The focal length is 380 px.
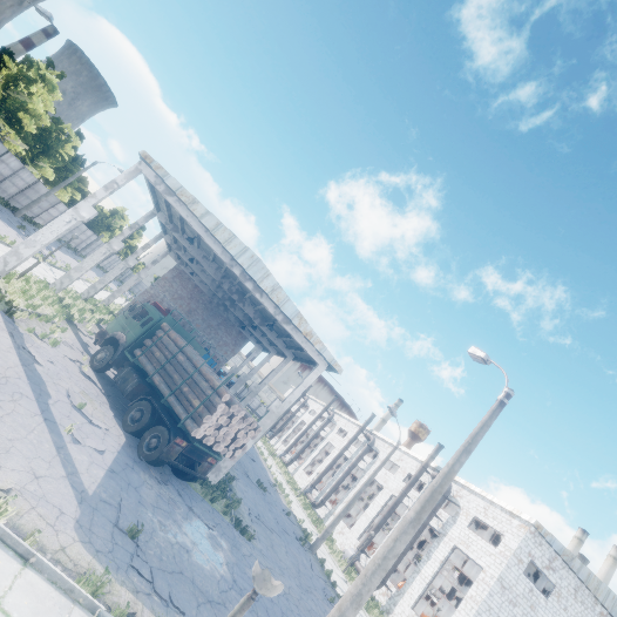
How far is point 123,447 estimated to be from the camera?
1294 centimetres

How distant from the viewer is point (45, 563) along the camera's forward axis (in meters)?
6.20

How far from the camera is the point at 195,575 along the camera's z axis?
1003 cm

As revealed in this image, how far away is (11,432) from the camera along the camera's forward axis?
8.51m

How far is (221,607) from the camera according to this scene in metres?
9.80

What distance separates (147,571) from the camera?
27.5ft

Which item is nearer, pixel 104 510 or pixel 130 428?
pixel 104 510

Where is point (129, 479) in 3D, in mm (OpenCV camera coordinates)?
(-5316, 5079, 11399)

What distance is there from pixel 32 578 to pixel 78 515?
221 centimetres

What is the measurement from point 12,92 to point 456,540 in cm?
4478

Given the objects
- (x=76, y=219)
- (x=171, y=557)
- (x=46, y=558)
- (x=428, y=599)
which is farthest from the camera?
(x=428, y=599)

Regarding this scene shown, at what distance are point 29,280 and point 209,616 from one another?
1847cm

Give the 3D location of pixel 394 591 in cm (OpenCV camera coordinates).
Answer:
(637, 2082, 2764)

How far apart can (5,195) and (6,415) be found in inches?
1413

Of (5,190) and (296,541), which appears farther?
(5,190)

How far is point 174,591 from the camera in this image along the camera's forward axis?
8.68 metres

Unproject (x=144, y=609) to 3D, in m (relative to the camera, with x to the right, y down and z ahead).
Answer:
(-3.17, 5.84, 7.44)

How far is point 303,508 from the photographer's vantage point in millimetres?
36725

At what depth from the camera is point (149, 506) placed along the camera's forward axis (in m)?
11.1

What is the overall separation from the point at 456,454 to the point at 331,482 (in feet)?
128

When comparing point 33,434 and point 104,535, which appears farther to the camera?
point 33,434

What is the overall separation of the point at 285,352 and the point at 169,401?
1276 cm

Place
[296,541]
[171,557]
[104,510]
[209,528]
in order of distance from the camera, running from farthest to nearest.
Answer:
[296,541] → [209,528] → [171,557] → [104,510]
